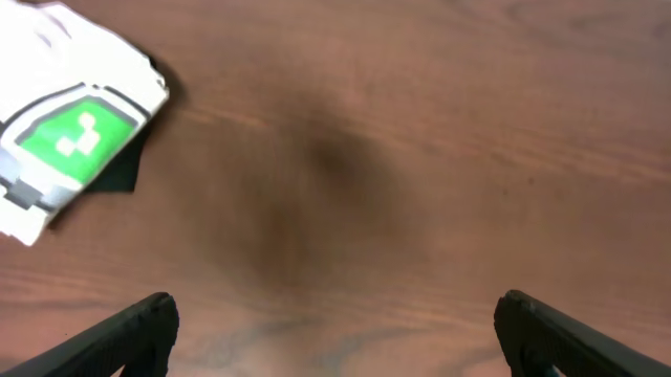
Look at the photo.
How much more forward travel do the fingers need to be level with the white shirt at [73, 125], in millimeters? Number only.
184

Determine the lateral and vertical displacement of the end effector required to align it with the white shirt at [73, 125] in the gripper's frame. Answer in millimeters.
203 to the left, 2 up

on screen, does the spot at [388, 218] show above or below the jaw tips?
above

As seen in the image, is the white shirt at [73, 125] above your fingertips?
yes

